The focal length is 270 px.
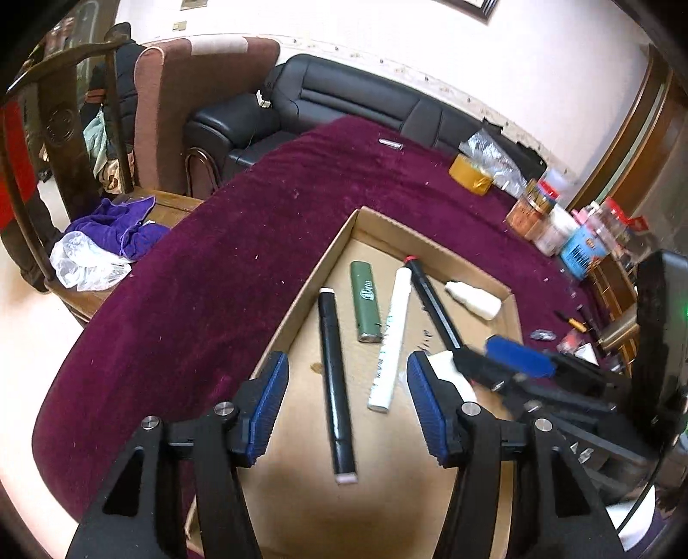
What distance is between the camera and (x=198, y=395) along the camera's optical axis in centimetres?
13.9

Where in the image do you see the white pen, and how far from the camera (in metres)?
(389, 338), 0.201 metres

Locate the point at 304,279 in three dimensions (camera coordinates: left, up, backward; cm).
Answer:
(3.5, 0.9, -22.4)

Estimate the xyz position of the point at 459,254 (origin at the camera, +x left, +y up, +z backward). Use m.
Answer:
(-0.156, 0.049, -0.336)

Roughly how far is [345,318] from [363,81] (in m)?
1.456

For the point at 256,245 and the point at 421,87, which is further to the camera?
the point at 421,87

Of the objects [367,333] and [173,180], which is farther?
[173,180]

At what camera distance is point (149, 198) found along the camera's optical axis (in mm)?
568

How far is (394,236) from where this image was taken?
0.264 meters

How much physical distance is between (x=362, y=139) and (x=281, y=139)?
90.4cm

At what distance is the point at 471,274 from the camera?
0.262 meters

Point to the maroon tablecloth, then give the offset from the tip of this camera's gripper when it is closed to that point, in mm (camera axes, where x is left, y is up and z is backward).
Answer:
[258, 207], offset (91, 123, -128)

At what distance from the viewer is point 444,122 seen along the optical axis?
3.791 ft

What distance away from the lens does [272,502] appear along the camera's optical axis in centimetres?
11.4

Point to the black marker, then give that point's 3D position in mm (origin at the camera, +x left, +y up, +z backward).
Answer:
(336, 381), at (6, -60, -166)

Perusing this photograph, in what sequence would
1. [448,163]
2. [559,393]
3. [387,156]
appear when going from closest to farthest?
[559,393] < [387,156] < [448,163]

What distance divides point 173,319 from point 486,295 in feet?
0.967

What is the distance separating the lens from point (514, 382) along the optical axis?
0.110 meters

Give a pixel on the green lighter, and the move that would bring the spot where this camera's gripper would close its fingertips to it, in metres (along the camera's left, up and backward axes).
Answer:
(364, 308), offset (-0.016, 0.020, -0.082)

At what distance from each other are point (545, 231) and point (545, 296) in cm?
19.4

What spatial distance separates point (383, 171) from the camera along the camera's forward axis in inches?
16.08
